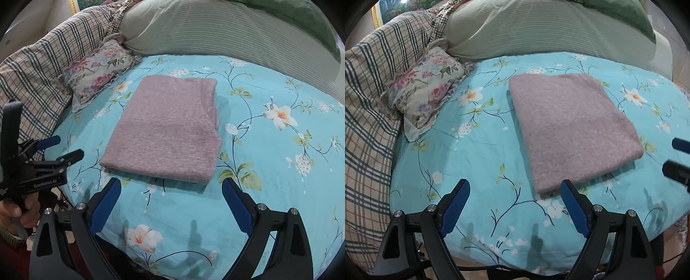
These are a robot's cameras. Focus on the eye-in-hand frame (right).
what depth is the floral pillow seen at 427,90 at

34.8cm

Estimate how far from the lens the turquoise floral bed sheet seen at 479,151 is.

26.4cm

Find which of the mauve knitted garment seen at 571,127 and the spot at 411,83 lies farther from the camera.

The spot at 411,83

How far into the scene is the spot at 515,194, counting from the camera?

19.9cm

